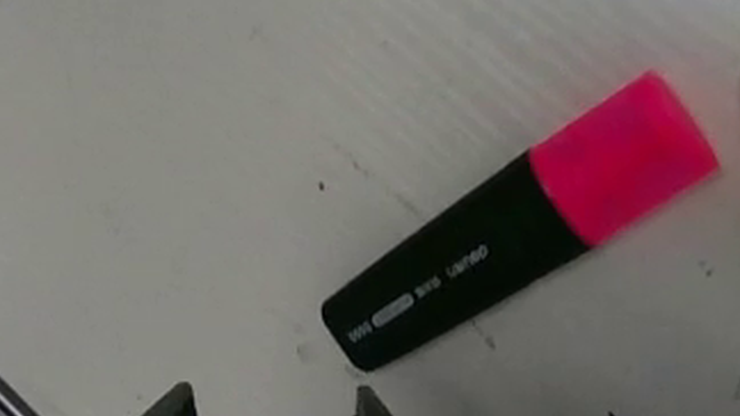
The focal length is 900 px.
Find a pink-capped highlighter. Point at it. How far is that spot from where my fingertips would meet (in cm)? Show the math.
Where the fingertips would meet: pixel (273, 403), depth ≈ 14.9 cm
Pink-capped highlighter: pixel (633, 152), depth ≈ 19.2 cm
Ahead = object depth - fingertip depth = 19.2 - 14.9 = 4.3 cm
Right of the fingertips ≈ 7.6 cm
Down from the fingertips ≈ -4.9 cm
Straight-line distance = √(ahead² + right² + down²) = √(4.3² + 7.6² + (-4.9)²) = 10.0 cm
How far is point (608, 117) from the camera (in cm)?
19.5
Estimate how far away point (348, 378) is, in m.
0.260
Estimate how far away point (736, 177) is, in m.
0.198
